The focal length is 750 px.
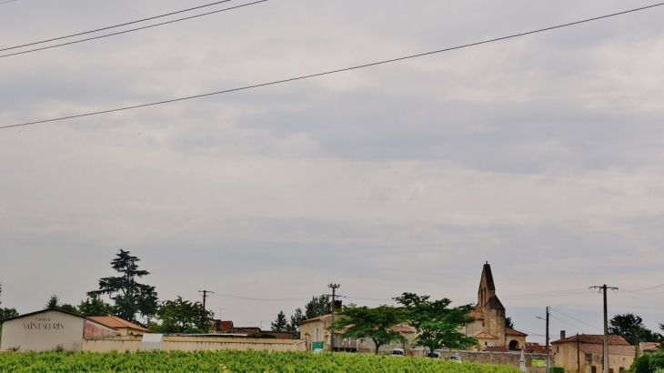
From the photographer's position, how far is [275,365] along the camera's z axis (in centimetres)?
3466

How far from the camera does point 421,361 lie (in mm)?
38750

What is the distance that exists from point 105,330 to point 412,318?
25184 millimetres

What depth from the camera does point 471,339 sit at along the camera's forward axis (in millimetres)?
63219

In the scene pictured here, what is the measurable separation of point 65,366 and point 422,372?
52.7 feet

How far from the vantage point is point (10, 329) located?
5494 centimetres

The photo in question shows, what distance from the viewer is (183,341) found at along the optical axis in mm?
52656

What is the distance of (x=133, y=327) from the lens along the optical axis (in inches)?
2970

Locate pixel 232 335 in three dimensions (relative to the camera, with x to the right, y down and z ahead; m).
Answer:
(-9.53, 14.22, 71.62)

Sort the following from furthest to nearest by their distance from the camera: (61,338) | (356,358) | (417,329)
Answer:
(417,329) > (61,338) > (356,358)

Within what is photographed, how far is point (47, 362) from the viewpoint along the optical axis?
33188 millimetres

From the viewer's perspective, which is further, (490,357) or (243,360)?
(490,357)

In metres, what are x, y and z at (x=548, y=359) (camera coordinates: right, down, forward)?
(22.98, 18.35, 79.31)

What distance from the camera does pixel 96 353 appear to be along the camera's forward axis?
36.1 m

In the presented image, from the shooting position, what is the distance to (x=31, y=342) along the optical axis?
178 feet

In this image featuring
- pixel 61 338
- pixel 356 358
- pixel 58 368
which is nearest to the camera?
pixel 58 368

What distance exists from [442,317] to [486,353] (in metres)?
12.1

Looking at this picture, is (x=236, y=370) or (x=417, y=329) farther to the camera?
(x=417, y=329)

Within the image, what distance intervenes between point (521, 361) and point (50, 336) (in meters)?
36.3

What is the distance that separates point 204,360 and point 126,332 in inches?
1549

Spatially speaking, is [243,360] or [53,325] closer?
[243,360]

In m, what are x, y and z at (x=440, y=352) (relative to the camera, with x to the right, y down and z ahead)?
(10.43, 15.93, 71.88)

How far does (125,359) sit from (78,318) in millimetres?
22756
